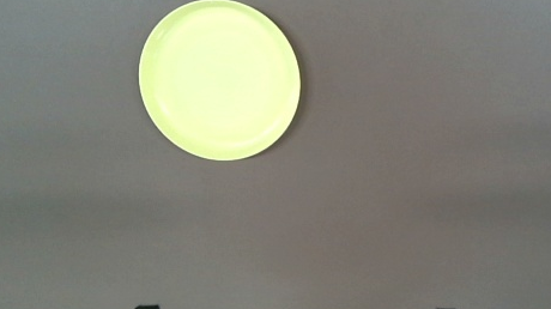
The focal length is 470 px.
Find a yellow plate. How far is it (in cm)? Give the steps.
Pixel: (219, 80)
Opposite edges: (139, 79), (300, 79)
Size in the image = 300 - 139 = 161 px
True size ≈ 18.6 cm
Distance = focal length × true size / size in the image = 470 × 18.6 / 161 = 54.3 cm
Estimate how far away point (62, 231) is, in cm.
60.4
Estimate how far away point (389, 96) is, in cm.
55.3
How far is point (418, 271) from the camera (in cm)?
61.6
